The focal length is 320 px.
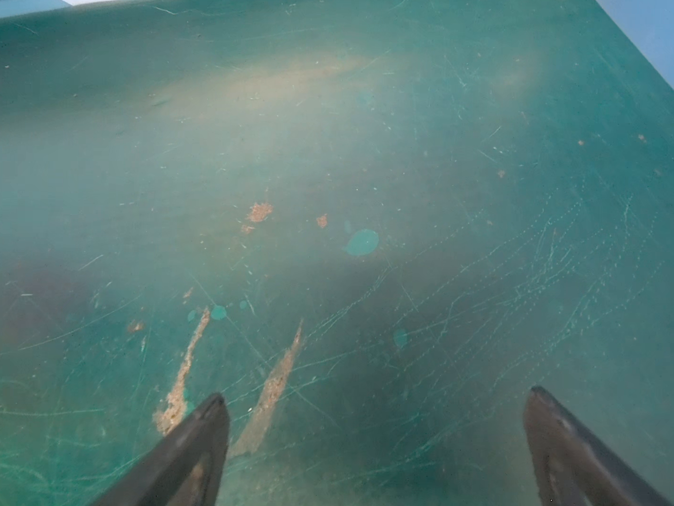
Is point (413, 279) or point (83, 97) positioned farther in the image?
point (83, 97)

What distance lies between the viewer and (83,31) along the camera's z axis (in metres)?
0.31

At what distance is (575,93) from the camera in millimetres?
205

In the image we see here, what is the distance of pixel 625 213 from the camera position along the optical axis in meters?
0.17

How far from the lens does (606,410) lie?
0.14 m

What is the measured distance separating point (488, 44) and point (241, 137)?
207 millimetres

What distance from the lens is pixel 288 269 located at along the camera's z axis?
0.19 meters

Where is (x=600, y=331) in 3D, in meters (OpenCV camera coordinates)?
(0.129, 0.036, 0.147)

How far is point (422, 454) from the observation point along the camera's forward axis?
143 mm

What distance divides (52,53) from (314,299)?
1.100ft

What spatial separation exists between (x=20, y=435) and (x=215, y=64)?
25.0 cm

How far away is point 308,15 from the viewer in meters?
0.28

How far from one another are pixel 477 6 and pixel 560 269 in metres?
0.23

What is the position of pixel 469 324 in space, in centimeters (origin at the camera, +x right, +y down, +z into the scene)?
(6.8, 3.3, 15.9)

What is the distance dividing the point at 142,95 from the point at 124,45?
0.246 feet

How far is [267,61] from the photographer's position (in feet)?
0.86

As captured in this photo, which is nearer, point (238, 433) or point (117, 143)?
point (238, 433)

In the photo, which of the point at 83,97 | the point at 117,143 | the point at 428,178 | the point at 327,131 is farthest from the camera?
the point at 83,97

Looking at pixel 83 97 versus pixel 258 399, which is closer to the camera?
pixel 258 399

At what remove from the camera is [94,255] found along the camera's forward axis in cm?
20.9

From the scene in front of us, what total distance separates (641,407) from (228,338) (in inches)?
7.72

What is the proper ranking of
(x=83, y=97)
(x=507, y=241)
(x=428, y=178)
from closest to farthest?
(x=507, y=241)
(x=428, y=178)
(x=83, y=97)

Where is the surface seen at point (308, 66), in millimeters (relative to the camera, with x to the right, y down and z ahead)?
(-22, -143, 253)
